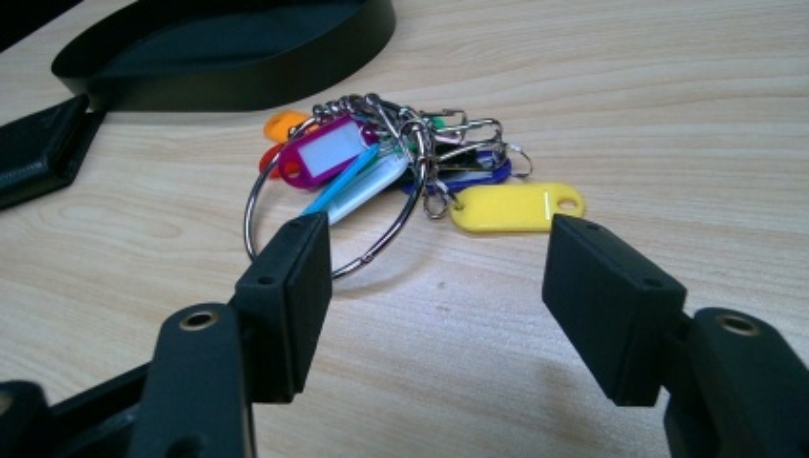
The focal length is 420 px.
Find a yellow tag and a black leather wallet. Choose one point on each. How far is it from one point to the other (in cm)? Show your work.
Yellow tag: pixel (500, 207), depth ≈ 15.3 cm
Black leather wallet: pixel (46, 140), depth ≈ 26.5 cm
Difference in the image plane ≈ 27.0 cm
Depth difference = 26.5 - 15.3 = 11.2 cm
Distance = sqrt(difference in the image plane^2 + depth difference^2) = sqrt(27.0^2 + 11.2^2) = 29.2 cm
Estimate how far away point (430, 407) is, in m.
0.120
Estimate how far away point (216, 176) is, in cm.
22.3
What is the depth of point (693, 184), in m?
0.145
